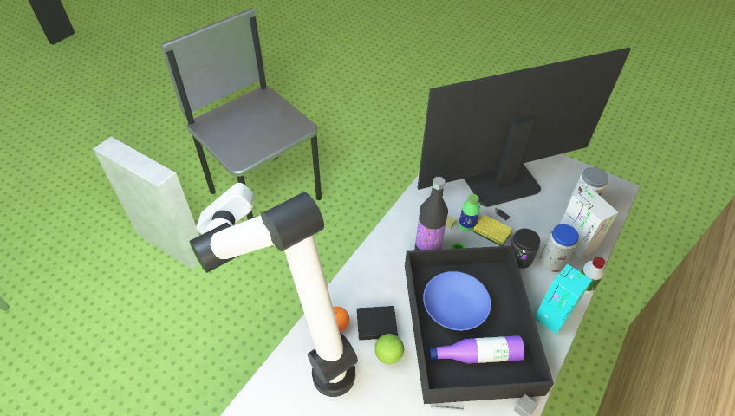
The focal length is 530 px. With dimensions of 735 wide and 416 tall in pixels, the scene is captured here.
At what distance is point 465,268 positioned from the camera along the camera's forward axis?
5.059 feet

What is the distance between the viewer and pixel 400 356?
1321 mm

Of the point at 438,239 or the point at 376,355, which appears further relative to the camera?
the point at 438,239

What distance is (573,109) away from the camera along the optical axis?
1605 mm

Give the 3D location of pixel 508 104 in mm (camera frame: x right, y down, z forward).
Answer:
(393, -289, 1492)

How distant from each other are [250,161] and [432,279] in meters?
1.057

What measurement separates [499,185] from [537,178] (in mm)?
156

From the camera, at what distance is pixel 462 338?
140.0 centimetres

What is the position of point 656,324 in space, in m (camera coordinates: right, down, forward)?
(0.962, 0.388, 1.779)

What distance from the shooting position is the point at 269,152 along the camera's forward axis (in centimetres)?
222.9

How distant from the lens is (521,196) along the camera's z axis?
1.716m

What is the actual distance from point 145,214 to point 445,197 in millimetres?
1311

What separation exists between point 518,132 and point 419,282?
0.523m

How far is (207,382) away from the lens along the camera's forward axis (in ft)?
6.770

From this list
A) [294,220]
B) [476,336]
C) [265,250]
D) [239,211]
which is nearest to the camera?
[294,220]

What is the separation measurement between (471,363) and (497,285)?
0.253 metres

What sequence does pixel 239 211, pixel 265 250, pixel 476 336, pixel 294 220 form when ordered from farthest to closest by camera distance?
pixel 265 250 → pixel 476 336 → pixel 239 211 → pixel 294 220

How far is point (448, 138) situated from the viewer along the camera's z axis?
1.513 meters

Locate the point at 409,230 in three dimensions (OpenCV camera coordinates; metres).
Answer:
(0.128, 0.070, 1.631)

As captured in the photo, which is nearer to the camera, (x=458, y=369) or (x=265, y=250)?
(x=458, y=369)

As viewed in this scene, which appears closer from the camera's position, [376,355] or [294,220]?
[294,220]

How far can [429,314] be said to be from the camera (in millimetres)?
1397

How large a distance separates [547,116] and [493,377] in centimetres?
77.2
